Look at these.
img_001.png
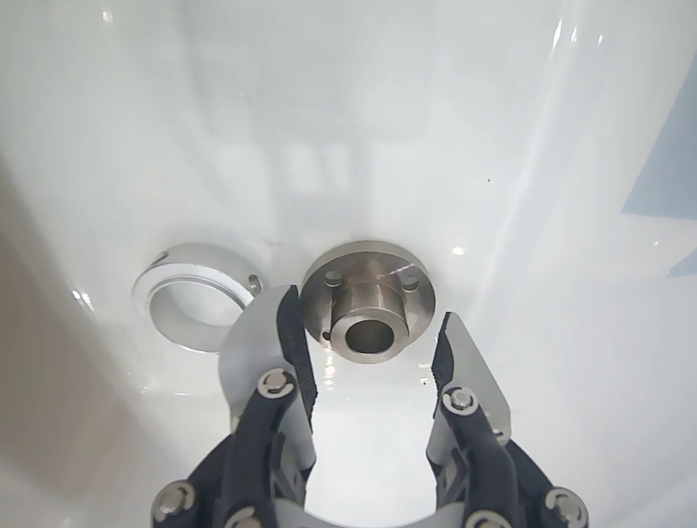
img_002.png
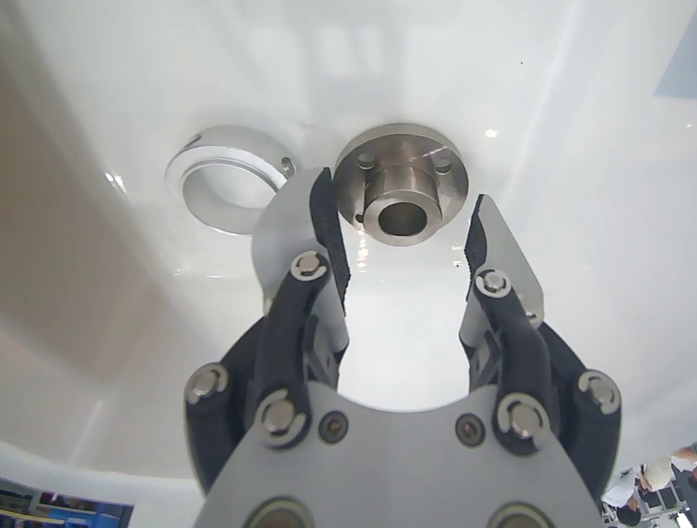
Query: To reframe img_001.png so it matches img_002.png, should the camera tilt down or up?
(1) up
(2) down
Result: 2
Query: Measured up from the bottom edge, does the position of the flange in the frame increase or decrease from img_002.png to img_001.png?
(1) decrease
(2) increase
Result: 1
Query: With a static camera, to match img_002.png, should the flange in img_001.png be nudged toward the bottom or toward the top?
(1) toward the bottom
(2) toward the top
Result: 2
